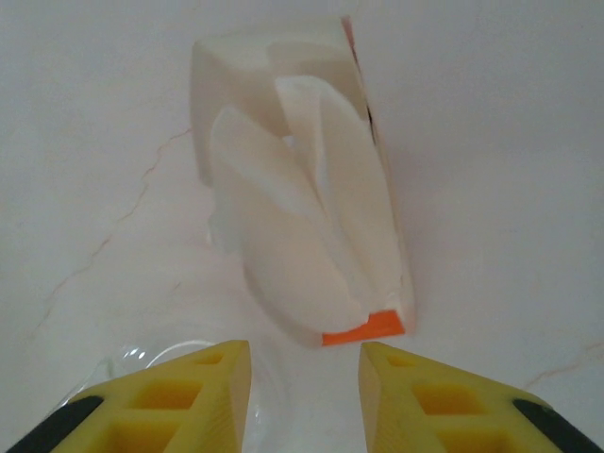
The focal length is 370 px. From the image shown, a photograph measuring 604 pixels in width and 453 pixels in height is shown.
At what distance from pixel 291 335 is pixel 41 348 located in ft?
0.566

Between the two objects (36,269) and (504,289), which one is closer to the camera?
(504,289)

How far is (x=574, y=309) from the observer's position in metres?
0.219

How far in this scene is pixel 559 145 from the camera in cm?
23.0

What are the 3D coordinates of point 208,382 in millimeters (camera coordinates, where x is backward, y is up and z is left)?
(-69, -29, 17)

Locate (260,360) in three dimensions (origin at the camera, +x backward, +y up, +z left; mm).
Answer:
(-235, -85, 26)

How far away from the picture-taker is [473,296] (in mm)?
226

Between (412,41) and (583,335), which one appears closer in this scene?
(583,335)

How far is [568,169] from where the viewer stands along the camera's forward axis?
0.228 m

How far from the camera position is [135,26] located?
27.2cm

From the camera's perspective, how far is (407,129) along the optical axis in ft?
0.793

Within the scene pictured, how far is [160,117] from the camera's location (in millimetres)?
261

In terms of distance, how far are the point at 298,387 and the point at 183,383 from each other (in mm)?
176

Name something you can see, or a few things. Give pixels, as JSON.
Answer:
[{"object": "orange-and-white card carton", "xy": [363, 328]}]

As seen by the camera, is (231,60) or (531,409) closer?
(531,409)

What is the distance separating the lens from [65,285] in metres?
0.255

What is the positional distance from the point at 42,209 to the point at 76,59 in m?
0.114

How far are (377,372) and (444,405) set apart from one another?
1.4 cm
